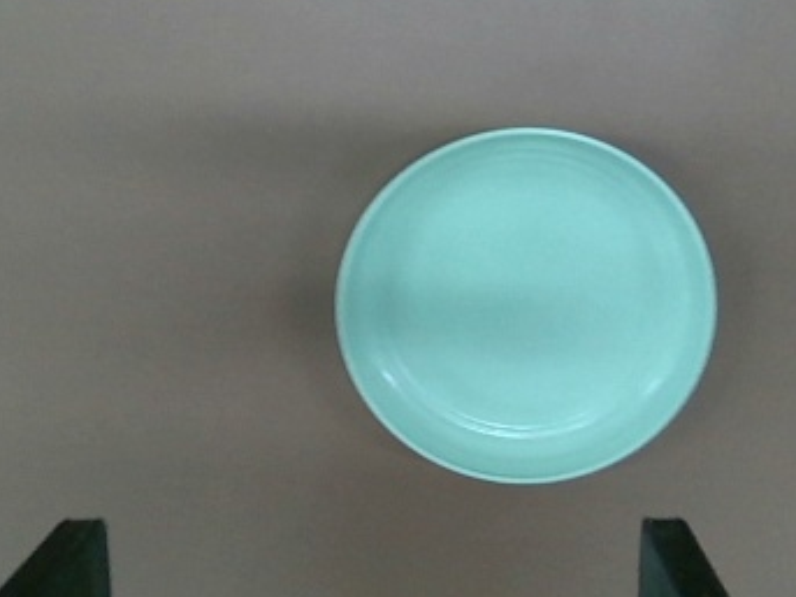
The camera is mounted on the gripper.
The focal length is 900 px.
**Question:** Fingertips to the green plate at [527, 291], what's the distance?
**Answer:** 33.3 centimetres

